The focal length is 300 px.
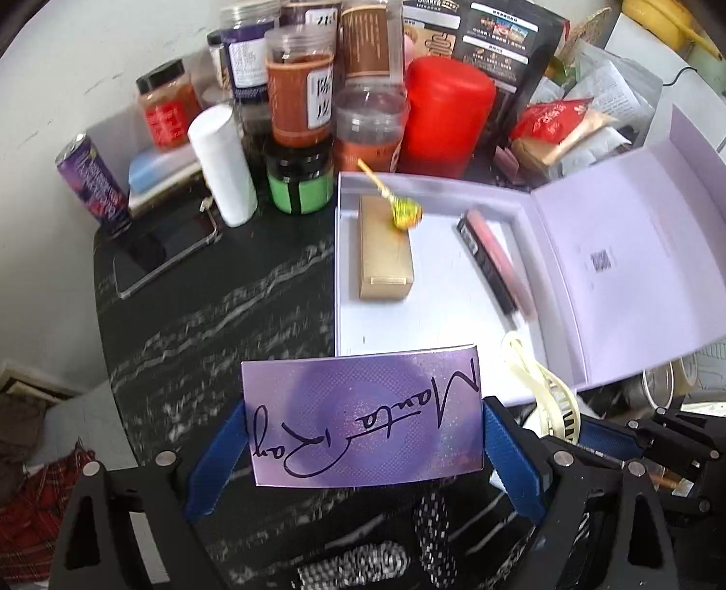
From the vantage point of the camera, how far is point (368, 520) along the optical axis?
19.3cm

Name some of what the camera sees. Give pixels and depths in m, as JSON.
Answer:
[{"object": "table", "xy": [218, 315], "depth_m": 0.260}]

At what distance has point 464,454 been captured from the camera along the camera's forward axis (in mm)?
93

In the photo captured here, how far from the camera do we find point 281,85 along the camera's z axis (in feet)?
0.641

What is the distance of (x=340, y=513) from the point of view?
195 mm

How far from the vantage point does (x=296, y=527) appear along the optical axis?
7.29 inches

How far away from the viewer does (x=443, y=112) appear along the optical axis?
0.256 metres

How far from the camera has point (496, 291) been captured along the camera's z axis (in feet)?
0.934

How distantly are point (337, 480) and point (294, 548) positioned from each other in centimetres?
17.6

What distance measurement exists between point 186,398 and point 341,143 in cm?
29.1

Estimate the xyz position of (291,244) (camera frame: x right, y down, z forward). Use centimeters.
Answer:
(-7.4, -5.3, 30.0)

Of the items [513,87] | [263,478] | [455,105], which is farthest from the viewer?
[513,87]

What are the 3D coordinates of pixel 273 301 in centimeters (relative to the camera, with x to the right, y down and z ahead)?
(-8.5, 0.6, 27.1)

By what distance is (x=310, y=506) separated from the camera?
19.5cm

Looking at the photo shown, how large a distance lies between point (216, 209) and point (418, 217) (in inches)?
9.17

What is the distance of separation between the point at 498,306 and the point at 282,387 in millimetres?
252

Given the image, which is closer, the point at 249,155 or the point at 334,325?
the point at 334,325

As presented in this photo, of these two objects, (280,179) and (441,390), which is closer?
(441,390)
